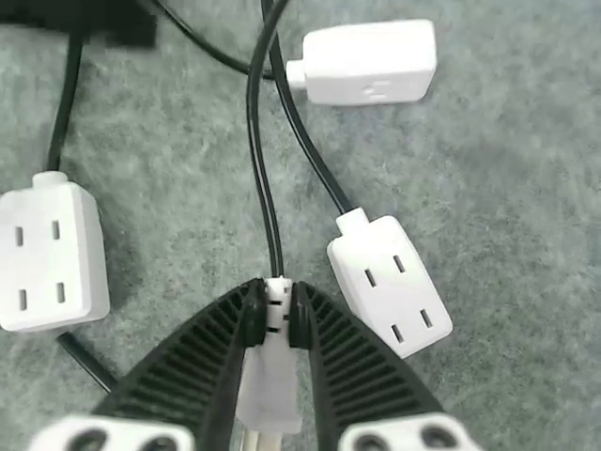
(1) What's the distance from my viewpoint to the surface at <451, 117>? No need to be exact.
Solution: 19 cm
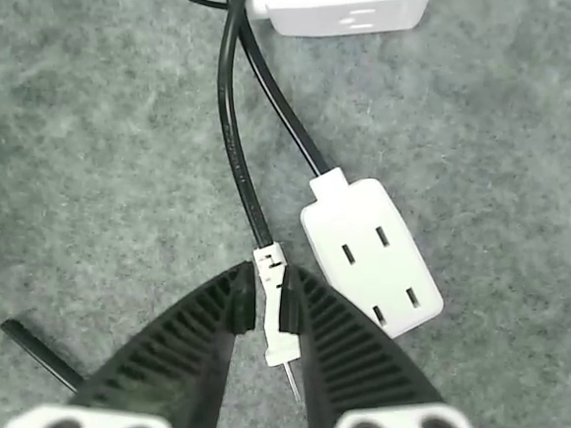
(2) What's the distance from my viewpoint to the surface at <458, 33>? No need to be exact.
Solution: 16 cm
